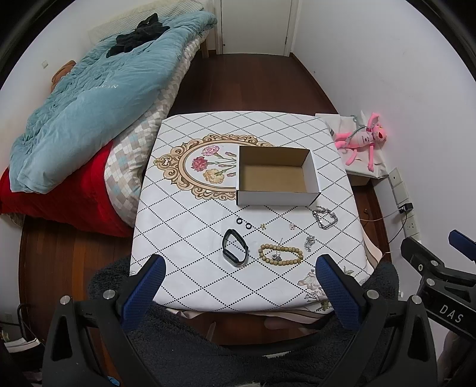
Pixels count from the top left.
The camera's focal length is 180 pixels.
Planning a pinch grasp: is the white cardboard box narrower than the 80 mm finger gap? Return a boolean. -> false
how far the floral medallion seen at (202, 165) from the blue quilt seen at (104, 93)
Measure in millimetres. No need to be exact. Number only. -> 413
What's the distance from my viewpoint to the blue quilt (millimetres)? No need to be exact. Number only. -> 375
